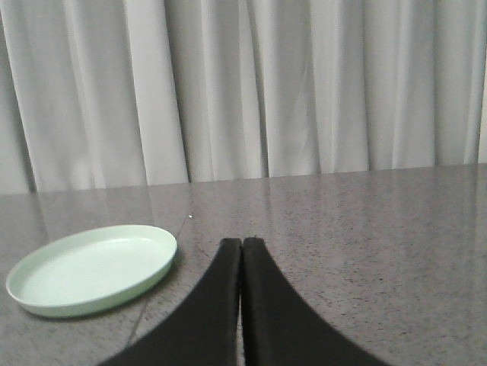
(1) From the jaws, how far left or right is the plate at <91, 268> (m)?
Solution: 0.183 meters to the left.
(2) How far forward along the gripper's axis does the plate at <91, 268> sit relative to the gripper's fingertips (m)?
Solution: About 0.294 meters.
